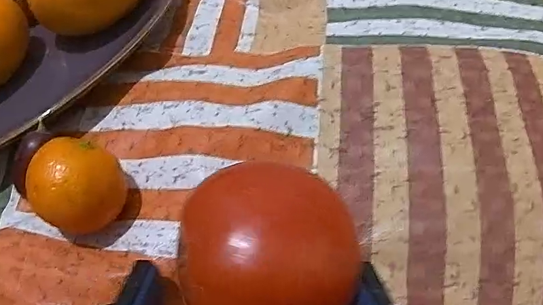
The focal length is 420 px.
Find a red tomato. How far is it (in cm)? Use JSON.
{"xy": [270, 254], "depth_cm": 9.0}
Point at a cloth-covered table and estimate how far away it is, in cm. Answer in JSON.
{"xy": [433, 128], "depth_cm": 14.0}
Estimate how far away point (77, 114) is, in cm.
16.8
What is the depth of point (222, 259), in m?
0.09
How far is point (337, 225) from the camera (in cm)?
9.9
